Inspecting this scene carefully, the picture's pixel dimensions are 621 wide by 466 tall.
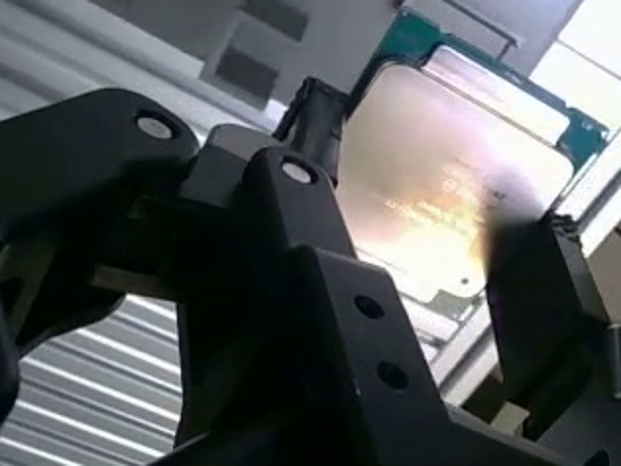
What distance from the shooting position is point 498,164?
13.8 centimetres

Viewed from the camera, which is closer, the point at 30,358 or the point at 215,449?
the point at 215,449

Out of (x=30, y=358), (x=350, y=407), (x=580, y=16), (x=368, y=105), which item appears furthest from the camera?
(x=30, y=358)

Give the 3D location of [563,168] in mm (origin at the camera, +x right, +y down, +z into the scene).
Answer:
(46, -12, 138)

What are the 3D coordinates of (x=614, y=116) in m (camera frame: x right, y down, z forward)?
(0.158, -0.060, 0.387)

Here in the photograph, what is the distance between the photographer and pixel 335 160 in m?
0.13

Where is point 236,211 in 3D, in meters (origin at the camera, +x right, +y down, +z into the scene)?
(-0.010, -0.003, 0.106)

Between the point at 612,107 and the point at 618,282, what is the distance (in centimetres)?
113.0

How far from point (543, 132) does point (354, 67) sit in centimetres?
25.4

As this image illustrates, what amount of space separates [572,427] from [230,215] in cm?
5.5

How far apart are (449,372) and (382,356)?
0.43 meters

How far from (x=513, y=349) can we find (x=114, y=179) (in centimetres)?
7.8

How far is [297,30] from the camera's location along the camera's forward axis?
0.36m

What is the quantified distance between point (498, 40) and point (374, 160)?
24.2 cm

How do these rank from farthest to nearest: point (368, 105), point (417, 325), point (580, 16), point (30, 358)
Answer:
point (30, 358), point (417, 325), point (580, 16), point (368, 105)

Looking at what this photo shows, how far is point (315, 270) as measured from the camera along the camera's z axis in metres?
0.09

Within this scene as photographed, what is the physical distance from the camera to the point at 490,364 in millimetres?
481

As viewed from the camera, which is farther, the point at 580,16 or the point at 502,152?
the point at 580,16

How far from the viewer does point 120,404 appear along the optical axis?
0.53 metres

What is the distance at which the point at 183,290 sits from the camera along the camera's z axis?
0.11 m

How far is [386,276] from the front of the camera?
0.09 m

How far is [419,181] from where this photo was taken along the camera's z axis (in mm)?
142

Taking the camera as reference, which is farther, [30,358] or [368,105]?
[30,358]
